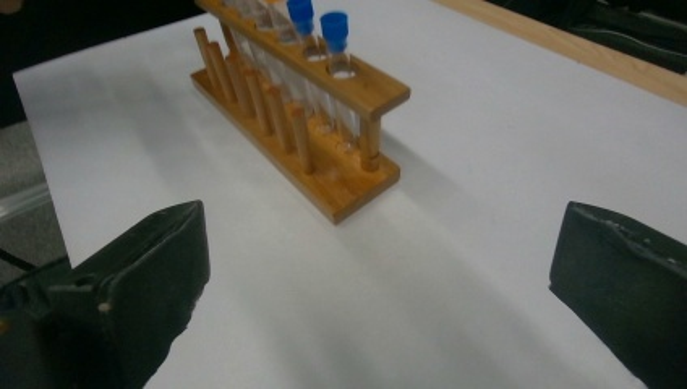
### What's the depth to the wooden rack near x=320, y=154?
28.3 centimetres

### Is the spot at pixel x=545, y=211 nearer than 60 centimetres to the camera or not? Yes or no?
yes

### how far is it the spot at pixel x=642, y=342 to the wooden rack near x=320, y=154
23.8 centimetres

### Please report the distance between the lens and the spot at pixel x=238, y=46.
35.1 centimetres

